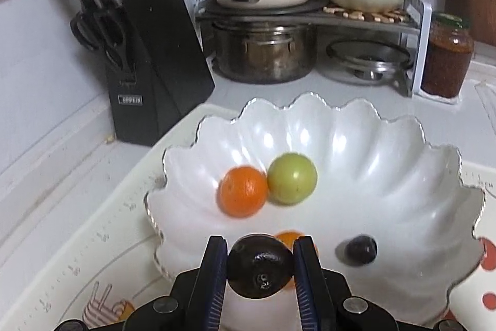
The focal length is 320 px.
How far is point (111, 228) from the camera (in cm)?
31.1
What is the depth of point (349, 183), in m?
0.337
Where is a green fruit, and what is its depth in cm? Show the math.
Location: (293, 176)
Opposite edges: (269, 192), (312, 164)
Apparent size = sqrt((312 - 269)^2 + (192 - 164)^2) = 51 px
True size: about 4.9 cm
Distance from the camera = focal length * true size / apparent size = 320 * 4.9 / 51 = 30.7 cm
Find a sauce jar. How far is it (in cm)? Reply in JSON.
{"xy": [449, 56], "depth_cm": 44.8}
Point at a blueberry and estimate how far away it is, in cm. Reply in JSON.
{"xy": [258, 265], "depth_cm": 11.6}
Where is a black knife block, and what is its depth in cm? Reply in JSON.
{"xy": [172, 80], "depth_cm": 40.7}
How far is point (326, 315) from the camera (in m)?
0.072
